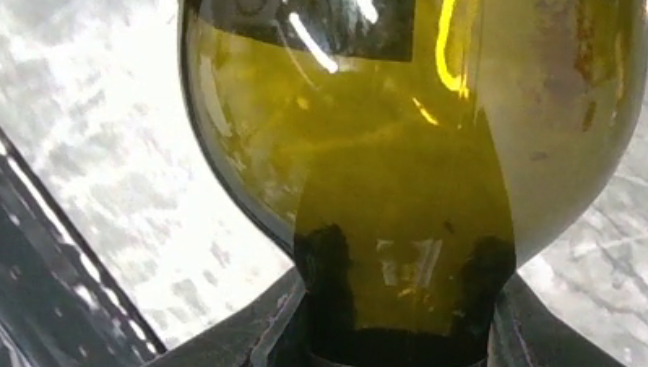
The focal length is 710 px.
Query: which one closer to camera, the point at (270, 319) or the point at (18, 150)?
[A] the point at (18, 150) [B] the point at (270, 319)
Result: B
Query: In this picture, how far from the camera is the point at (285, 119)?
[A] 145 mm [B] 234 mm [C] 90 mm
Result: C
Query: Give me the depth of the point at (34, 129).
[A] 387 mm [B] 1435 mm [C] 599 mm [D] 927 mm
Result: A
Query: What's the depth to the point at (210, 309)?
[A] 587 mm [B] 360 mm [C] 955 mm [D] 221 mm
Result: B
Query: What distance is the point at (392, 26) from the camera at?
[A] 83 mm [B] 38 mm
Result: A
